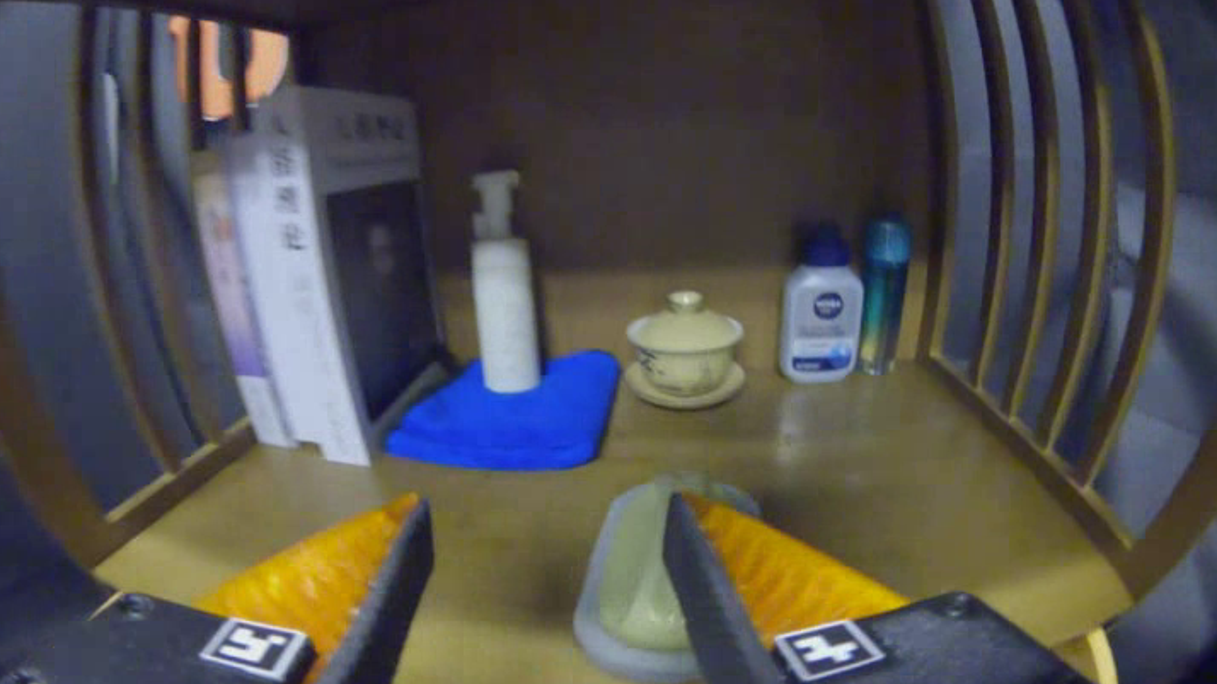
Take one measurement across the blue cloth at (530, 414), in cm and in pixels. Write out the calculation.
Actual size ≈ 14.3 cm
Edges: (394, 429), (611, 406)
Size in pixels = √((611 − 394)² + (429 − 406)²) = 218 px
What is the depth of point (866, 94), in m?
0.349
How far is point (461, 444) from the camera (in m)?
0.323
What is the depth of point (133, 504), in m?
0.225
